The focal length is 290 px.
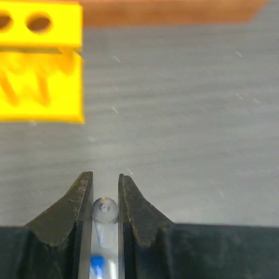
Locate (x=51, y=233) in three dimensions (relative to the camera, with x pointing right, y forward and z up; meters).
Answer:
(-0.023, 0.073, -0.025)

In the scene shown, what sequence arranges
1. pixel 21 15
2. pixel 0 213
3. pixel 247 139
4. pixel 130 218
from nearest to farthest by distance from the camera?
pixel 130 218
pixel 21 15
pixel 0 213
pixel 247 139

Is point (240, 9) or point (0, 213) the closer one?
point (0, 213)

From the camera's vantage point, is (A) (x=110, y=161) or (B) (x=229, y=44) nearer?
(A) (x=110, y=161)

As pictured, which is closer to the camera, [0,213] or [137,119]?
[0,213]

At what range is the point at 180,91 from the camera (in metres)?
0.345

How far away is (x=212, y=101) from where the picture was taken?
351mm

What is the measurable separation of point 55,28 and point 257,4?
0.250 metres

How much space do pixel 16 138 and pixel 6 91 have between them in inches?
2.29

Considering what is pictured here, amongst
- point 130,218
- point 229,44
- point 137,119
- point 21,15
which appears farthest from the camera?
point 229,44

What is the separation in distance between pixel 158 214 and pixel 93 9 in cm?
27.7

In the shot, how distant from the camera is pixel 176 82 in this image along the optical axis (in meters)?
0.347

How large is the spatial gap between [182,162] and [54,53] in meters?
0.186

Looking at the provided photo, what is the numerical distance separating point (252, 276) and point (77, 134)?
0.286 meters

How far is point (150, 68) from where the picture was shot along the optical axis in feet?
1.131

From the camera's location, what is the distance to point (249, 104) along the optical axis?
0.360 meters

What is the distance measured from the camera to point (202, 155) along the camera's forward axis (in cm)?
33.1

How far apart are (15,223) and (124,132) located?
0.147m

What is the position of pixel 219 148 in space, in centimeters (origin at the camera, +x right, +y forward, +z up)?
(8.9, 33.8, -1.1)

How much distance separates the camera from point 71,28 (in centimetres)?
23.4

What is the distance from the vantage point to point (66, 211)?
3.62 inches

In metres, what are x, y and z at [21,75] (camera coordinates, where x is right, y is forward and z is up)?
(-0.125, 0.295, 0.068)

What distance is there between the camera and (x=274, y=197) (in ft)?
1.105
